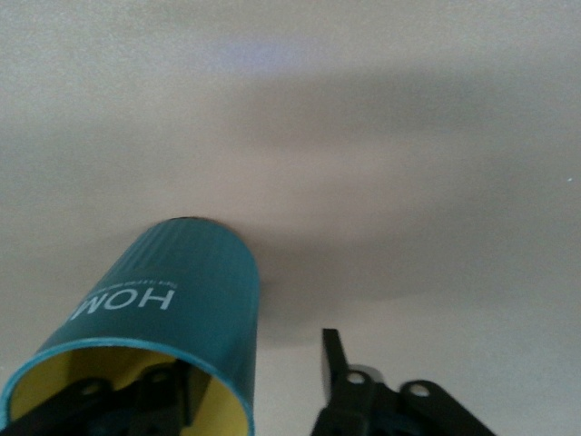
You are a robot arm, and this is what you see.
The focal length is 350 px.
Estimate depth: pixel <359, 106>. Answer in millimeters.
Approx. 168 millimeters.
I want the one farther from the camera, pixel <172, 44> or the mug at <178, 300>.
Pixel <172, 44>.
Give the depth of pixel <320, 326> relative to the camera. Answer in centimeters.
Approx. 22.3 centimeters.
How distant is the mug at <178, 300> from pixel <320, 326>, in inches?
Approx. 4.9 inches.
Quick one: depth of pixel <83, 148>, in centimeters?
Approx. 17.1 centimeters.
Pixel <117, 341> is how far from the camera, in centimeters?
Approx. 9.9 centimeters.
